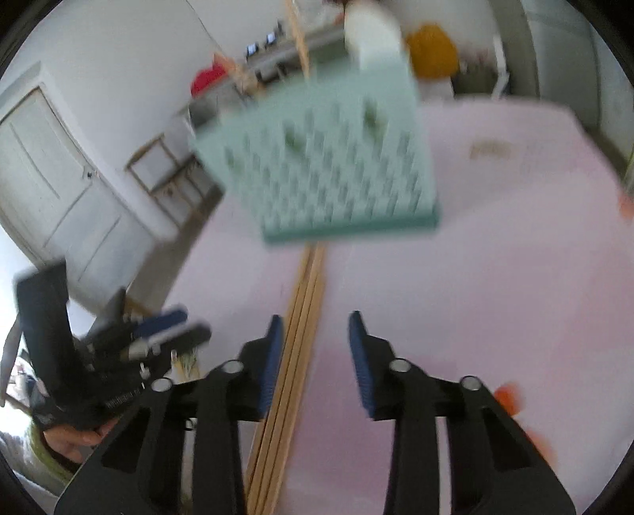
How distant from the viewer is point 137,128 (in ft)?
4.133

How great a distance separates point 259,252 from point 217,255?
0.248ft

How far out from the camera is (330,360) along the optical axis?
0.162 metres

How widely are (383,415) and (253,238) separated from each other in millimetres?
258

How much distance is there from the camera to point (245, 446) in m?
0.138

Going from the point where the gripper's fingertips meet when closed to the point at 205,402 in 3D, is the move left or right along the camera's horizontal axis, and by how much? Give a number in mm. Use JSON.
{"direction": "left", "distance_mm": 34}

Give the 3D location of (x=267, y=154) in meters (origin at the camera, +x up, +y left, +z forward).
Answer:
(0.080, 0.035, 0.167)

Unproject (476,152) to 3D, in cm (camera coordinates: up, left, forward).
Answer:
(13.3, -19.7, 22.7)

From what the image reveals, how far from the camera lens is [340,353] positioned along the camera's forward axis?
0.532 ft

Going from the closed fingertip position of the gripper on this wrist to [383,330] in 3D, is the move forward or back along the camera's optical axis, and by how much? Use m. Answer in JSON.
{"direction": "forward", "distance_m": 0.031}

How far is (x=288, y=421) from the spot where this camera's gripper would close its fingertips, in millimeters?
76

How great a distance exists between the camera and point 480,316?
0.436 ft

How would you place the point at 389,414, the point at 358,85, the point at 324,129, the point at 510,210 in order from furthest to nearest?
the point at 510,210 → the point at 324,129 → the point at 358,85 → the point at 389,414

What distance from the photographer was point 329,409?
0.456 ft

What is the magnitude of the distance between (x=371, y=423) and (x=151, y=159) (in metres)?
1.995

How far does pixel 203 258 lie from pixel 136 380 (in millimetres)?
231

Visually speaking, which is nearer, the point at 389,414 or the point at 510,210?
the point at 389,414

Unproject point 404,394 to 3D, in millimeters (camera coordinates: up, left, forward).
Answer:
(-41, -28, 64)

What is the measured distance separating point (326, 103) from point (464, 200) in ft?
0.516

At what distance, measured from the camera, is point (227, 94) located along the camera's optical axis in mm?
1559

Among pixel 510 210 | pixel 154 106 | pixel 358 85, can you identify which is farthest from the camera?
pixel 154 106

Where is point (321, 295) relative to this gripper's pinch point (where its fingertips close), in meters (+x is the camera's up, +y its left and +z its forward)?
(0.009, -0.005, 0.070)

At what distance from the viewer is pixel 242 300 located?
234 mm

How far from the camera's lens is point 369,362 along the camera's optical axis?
83 millimetres

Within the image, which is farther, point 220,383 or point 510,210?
point 510,210

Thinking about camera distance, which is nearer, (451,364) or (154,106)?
(451,364)

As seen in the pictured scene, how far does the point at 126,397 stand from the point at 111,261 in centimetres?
200.7
